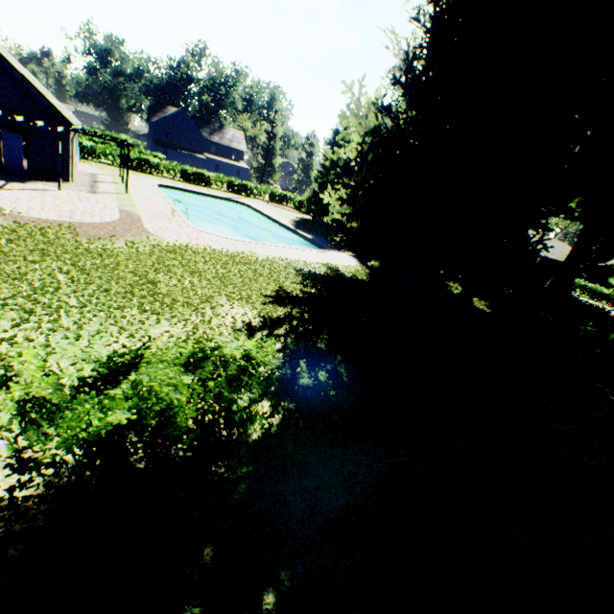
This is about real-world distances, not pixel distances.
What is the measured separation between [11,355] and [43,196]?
14.4 meters

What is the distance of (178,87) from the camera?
7581 cm

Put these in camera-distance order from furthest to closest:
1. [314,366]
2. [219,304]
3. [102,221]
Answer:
1. [102,221]
2. [219,304]
3. [314,366]

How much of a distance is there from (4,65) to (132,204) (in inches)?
346

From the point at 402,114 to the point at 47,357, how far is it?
16232 millimetres

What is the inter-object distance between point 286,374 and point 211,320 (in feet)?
15.6

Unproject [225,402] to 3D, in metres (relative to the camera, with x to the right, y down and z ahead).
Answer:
(-0.90, 1.06, 3.41)

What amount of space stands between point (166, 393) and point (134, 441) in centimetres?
63

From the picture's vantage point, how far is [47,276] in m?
7.97

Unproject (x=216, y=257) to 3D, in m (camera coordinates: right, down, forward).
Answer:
(-3.95, -2.15, 13.36)

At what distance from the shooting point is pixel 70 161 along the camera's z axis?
63.3 ft

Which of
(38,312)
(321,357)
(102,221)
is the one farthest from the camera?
(102,221)

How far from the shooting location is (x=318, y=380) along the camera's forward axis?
4230 millimetres

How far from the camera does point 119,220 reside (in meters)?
15.0

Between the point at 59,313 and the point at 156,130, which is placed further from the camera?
the point at 156,130

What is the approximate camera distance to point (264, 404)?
19.3 ft

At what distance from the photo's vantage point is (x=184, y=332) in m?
7.43

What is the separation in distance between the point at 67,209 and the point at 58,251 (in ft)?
21.1

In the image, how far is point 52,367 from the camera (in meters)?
5.31

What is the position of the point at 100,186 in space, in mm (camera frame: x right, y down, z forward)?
(-14500, -8444, 21531)

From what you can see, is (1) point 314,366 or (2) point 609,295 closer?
(1) point 314,366

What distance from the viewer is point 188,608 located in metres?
2.96

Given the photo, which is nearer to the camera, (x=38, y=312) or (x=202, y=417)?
(x=202, y=417)
